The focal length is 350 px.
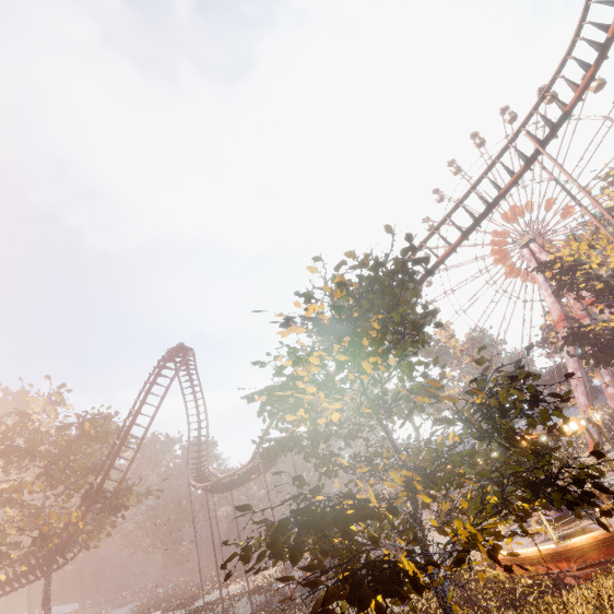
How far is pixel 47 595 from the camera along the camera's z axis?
28313 millimetres

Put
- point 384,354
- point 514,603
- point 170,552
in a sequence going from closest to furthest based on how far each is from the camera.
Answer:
point 384,354, point 514,603, point 170,552

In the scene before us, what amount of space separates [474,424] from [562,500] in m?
1.24

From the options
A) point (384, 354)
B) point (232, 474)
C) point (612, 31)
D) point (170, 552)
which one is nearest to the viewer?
point (384, 354)

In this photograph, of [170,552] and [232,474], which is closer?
[232,474]

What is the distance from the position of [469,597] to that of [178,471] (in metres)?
79.2

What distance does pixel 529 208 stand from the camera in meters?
51.7

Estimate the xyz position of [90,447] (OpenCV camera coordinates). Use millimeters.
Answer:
(-19782, 12805, 32574)

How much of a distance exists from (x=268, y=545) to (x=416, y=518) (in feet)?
9.97

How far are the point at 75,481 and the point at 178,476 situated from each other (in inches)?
2212

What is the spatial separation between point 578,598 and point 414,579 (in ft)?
31.9

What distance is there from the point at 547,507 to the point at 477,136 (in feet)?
223

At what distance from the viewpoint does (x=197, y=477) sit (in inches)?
1369

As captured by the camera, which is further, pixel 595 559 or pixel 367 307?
pixel 595 559

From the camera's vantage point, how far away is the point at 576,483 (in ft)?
13.0

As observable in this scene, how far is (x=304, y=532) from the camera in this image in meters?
3.77

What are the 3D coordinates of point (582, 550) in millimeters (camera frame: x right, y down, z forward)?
(10388, 9115, 13108)

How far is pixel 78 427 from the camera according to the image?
3231 centimetres

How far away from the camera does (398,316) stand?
18.4ft

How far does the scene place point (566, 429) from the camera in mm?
14610

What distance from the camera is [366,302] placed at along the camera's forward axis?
573cm

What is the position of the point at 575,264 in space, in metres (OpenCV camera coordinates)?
(25.02, -3.95, 32.03)

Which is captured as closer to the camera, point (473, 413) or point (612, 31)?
point (473, 413)
